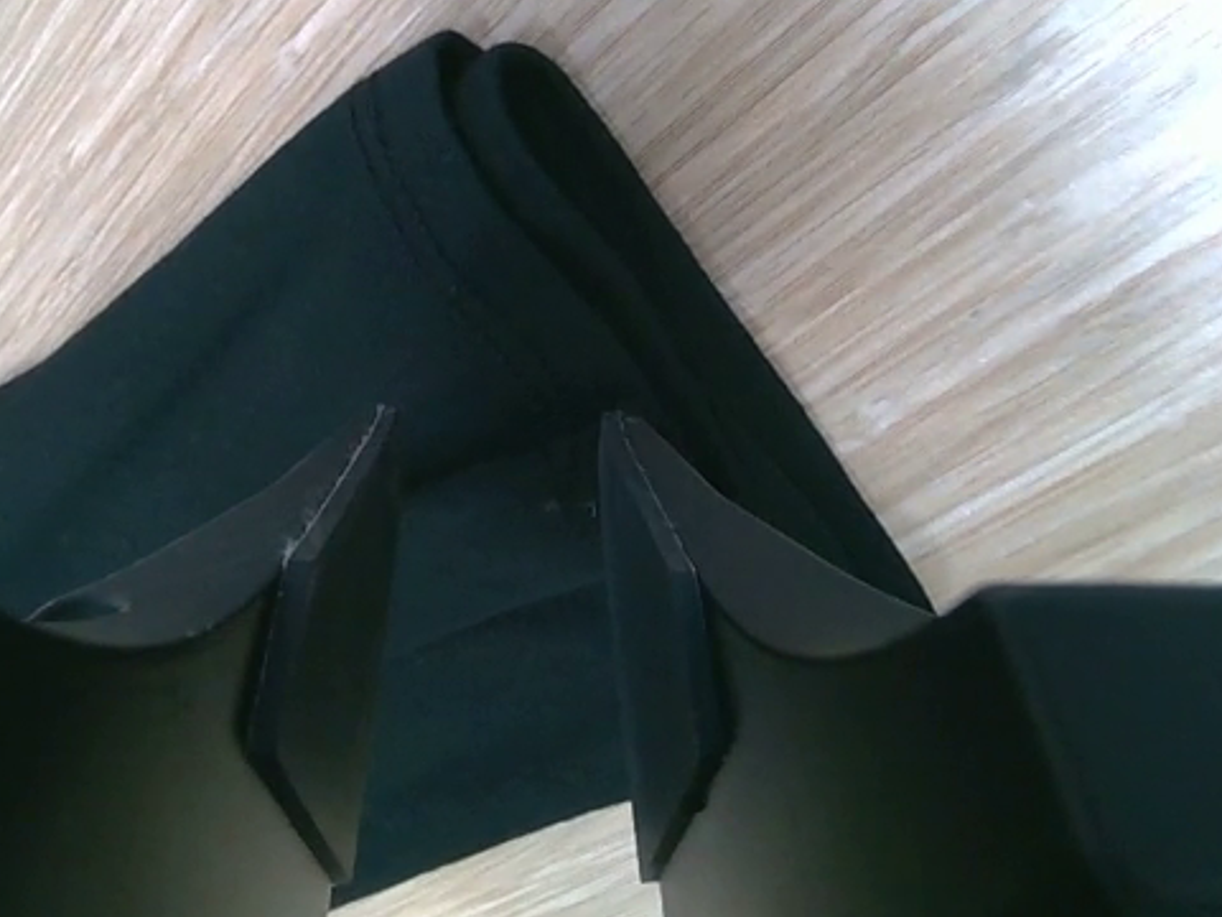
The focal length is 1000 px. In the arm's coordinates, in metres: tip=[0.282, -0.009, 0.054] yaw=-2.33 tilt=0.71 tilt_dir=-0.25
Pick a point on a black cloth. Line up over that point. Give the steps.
Black cloth: at (454, 255)
Going straight down, the gripper lands at: (567, 368)
Offset right in the image ≈ -0.021 m
Offset up in the image ≈ 0.019 m
Image right, in the arm's axes = (cos(yaw), sin(yaw)) = (cos(-2.33), sin(-2.33)) = (-0.688, -0.725)
Image up, in the arm's axes = (-sin(yaw), cos(yaw)) = (0.725, -0.688)
Move = offset right × image right + offset up × image up = -0.021 × (-0.688, -0.725) + 0.019 × (0.725, -0.688) = (0.028, 0.002) m
Target = tip + move = (0.282, -0.009) + (0.028, 0.002) = (0.310, -0.007) m
Distance to move = √(0.028² + 0.002²) = 0.028 m
Lined up before moving (within 0.02 m)? 0.028 ≥ 0.02, so no
